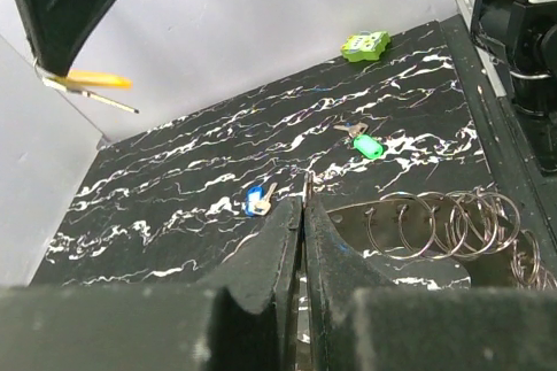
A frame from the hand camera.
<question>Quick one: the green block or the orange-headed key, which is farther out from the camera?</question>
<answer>My answer is the green block.</answer>
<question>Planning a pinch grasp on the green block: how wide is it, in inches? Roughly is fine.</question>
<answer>The green block: about 3 inches.</answer>
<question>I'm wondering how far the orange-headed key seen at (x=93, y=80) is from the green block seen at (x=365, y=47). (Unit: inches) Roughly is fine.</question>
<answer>Just about 20 inches.</answer>
